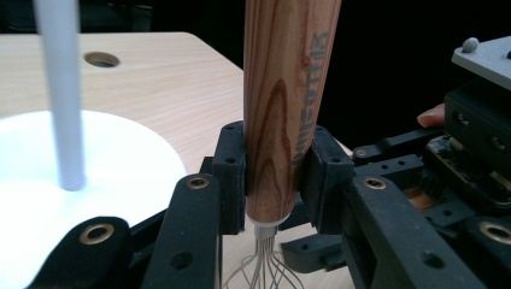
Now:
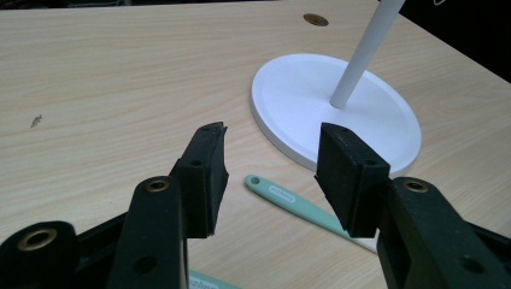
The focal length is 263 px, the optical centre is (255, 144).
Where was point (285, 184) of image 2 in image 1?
out of view
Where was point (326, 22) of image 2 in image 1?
[117, 62]
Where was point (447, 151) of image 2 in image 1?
hidden
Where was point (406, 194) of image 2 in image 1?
on the gripper
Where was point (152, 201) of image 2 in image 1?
on the gripper
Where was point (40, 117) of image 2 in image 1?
out of view
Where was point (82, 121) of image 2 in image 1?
out of view
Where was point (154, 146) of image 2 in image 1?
out of view
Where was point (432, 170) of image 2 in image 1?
hidden
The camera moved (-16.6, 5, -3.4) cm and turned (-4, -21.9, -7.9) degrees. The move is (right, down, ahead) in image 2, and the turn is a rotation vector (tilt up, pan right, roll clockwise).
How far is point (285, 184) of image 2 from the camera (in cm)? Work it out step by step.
Same point in image 1: out of view, so can't triangulate
Depth by eye ≈ 24.2 cm
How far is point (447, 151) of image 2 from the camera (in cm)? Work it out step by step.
Same point in image 1: hidden, so can't triangulate
Depth by eye ≈ 31.5 cm
